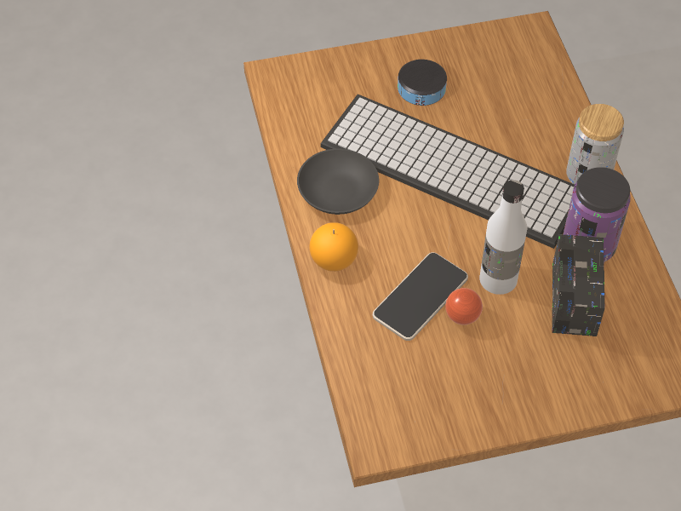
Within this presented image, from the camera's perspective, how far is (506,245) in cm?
201.8

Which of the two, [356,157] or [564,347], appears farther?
[356,157]

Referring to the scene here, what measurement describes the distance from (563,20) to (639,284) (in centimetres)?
143.4

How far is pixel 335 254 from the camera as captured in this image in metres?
2.097

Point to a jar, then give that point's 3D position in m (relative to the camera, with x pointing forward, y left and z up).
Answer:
(599, 207), at (2.040, -0.392, 0.073)

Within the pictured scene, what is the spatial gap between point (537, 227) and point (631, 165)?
40.89 inches

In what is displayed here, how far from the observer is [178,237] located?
3.018 m

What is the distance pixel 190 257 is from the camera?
9.796 ft

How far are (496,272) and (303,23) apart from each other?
1.503 metres

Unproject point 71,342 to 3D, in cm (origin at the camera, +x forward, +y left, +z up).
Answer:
(285.6, 56.9, -18.5)

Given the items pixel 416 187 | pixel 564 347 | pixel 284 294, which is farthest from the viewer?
pixel 284 294

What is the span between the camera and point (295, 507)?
8.651 ft

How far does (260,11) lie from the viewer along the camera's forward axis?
3434 millimetres

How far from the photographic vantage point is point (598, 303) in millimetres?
2018

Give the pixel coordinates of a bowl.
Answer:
(338, 180)

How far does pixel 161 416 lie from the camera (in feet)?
9.036

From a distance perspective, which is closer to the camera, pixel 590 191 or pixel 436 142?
pixel 590 191

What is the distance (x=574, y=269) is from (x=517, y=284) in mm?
113

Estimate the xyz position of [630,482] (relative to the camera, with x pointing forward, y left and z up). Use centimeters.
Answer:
(266.8, -57.3, -44.9)
